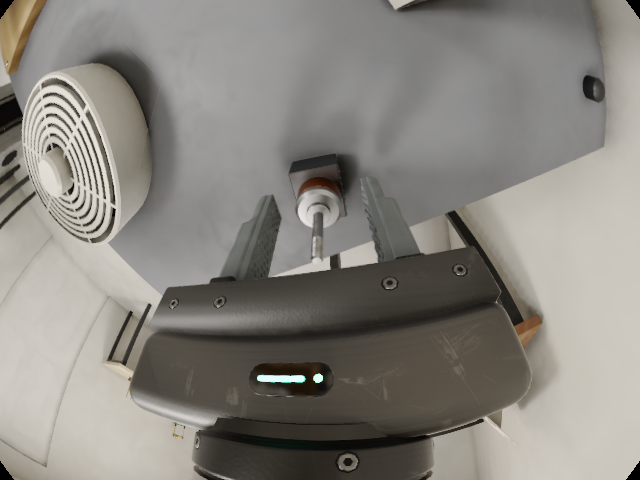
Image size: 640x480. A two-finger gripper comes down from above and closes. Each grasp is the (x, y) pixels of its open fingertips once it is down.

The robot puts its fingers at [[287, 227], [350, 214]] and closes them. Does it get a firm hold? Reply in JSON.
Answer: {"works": true}

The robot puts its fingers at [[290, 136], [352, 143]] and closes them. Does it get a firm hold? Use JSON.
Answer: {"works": false, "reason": "misses"}

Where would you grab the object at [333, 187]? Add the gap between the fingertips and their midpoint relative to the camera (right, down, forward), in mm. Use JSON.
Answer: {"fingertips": [[292, 220], [344, 222]], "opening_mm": 28, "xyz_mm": [-1, -10, 128]}

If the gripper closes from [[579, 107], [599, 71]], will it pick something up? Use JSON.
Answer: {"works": true}

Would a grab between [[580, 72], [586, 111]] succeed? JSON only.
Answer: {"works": false, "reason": "slips"}

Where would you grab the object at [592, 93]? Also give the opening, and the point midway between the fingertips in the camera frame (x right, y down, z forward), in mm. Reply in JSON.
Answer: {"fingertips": [[583, 57], [594, 117]], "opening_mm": 66, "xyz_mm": [259, -145, 75]}

